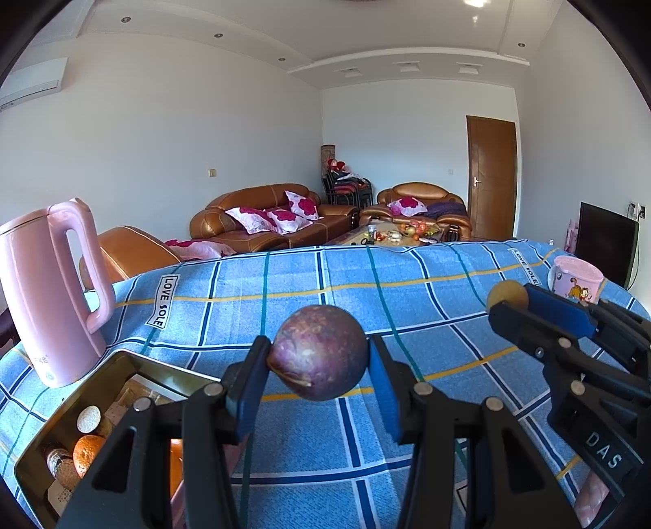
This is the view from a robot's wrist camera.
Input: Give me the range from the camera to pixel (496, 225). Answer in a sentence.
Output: Pixel (496, 225) sits about 3.304 metres away.
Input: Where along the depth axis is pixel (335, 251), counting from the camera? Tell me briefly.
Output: 0.378 metres.
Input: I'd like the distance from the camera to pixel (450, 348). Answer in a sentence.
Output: The camera is 0.240 metres from pixel (450, 348).
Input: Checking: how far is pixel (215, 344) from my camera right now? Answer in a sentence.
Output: The depth is 0.271 metres.
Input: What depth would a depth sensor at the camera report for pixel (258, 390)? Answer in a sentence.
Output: The camera is 0.090 metres from pixel (258, 390).
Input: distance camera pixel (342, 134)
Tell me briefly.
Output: Close to 3.956 metres.
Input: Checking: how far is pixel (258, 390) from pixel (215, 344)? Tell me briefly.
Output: approx 0.209 metres
